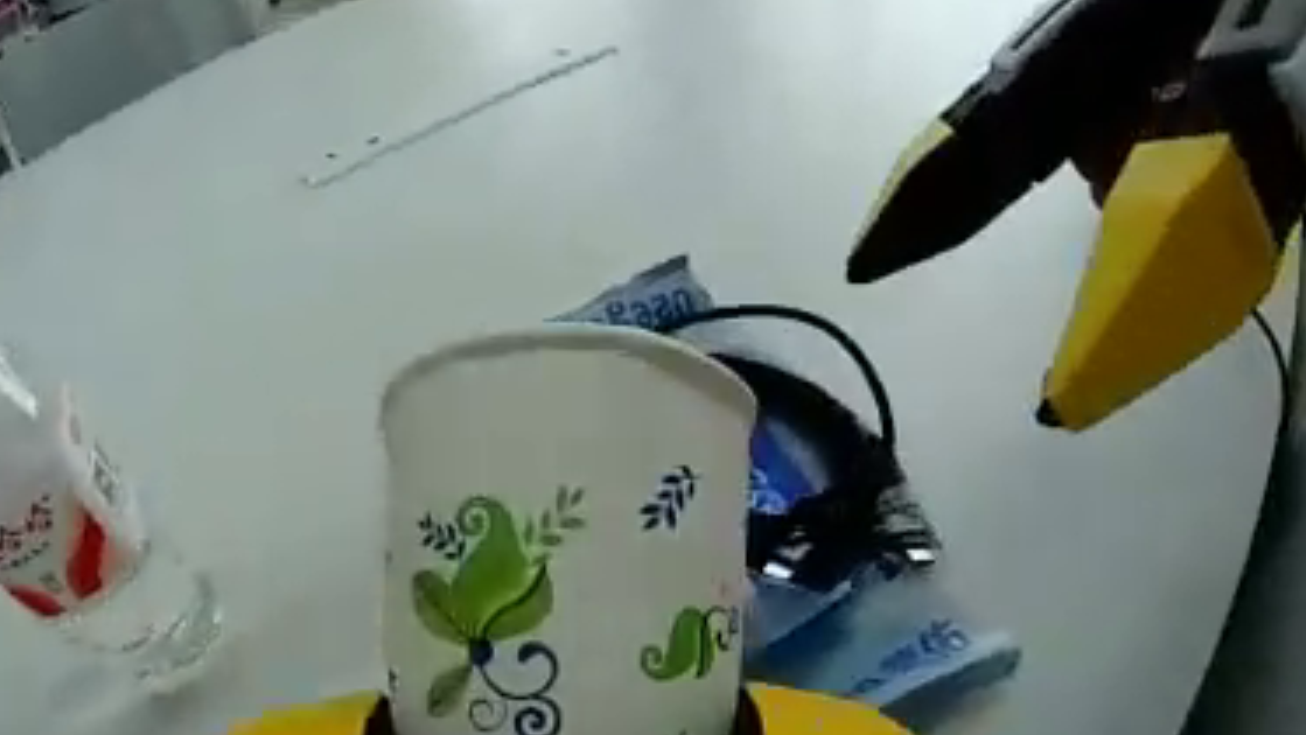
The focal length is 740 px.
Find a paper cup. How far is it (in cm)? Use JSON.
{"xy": [561, 642], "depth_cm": 9.1}
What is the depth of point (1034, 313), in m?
0.296
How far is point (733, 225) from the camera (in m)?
0.380
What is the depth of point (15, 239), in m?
0.592
